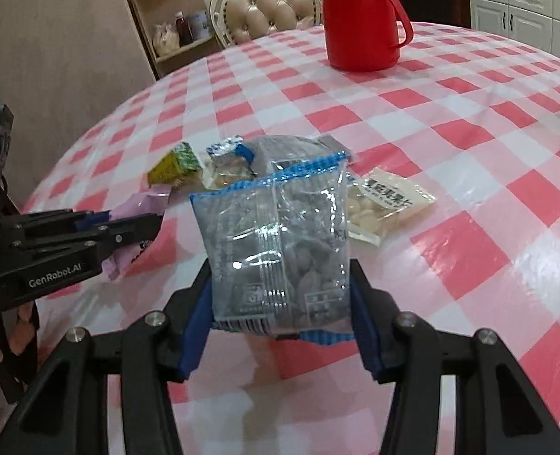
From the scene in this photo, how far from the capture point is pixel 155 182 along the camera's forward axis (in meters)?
0.268

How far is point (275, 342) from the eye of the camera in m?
0.160

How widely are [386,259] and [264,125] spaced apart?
25.2 centimetres

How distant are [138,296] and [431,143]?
30.2 centimetres

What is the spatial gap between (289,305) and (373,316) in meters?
0.030

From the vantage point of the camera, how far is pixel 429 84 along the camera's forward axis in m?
0.343

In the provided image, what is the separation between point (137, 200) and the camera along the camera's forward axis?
0.640ft

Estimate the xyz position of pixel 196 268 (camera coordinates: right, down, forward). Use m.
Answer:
(-0.064, 0.033, 0.212)

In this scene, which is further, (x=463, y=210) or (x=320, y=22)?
(x=320, y=22)

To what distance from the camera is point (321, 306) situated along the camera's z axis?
0.100 meters

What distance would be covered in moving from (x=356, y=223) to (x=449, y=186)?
9.5 cm

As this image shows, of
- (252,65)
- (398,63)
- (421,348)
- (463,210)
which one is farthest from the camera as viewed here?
(252,65)

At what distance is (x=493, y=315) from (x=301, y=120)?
0.299 metres

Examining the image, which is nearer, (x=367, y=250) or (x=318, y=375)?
(x=318, y=375)

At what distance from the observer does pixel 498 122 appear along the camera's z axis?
0.246m

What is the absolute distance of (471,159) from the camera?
8.63 inches

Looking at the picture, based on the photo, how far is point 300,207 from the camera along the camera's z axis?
0.108m

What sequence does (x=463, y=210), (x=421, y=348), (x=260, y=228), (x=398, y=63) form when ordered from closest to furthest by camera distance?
(x=421, y=348) < (x=260, y=228) < (x=463, y=210) < (x=398, y=63)

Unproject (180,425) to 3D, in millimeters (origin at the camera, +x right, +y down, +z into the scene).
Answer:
(-58, 118, 130)

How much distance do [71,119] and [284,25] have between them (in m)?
1.006

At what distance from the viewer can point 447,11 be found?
56.64 inches

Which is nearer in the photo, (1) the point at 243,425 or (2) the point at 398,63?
(1) the point at 243,425

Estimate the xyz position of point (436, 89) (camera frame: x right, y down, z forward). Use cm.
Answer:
(22.8, -19.2, 32.9)
